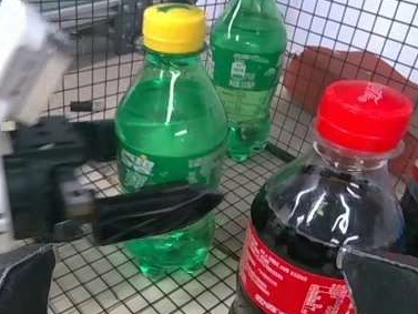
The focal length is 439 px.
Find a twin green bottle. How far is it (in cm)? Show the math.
Location: (247, 49)
Edges: (212, 58), (282, 58)
Apparent size = 282 − 212 = 70 px
Physical size ≈ 6.1 cm
Depth = focal length × physical size ÷ apparent size = 439 × 6.1 ÷ 70 = 38.3 cm
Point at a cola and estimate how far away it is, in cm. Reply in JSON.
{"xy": [308, 248], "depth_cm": 17.1}
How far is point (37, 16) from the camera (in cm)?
17.4
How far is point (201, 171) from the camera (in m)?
0.252
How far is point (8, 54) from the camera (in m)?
0.174
